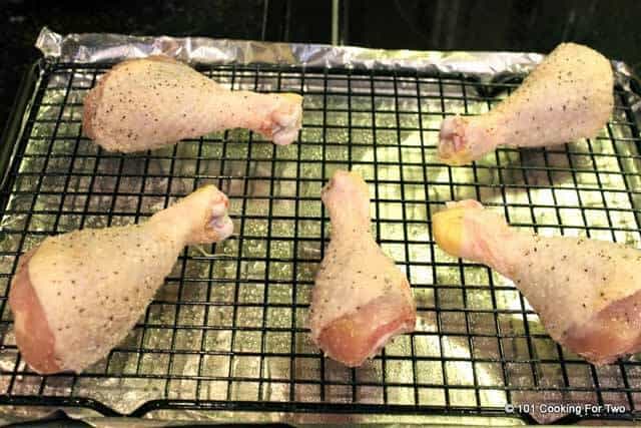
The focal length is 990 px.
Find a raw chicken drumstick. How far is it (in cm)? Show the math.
Location: (103, 282)
Edge pixels: (17, 342), (223, 195)
Apparent size = √((223 − 17)² + (342 − 195)²) = 253 px
Actual size ≈ 12.8 cm
Depth = focal length × actual size / apparent size = 990 × 12.8 / 253 = 50.1 cm
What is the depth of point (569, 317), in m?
0.508
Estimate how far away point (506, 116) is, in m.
0.584
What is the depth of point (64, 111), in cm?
63.9
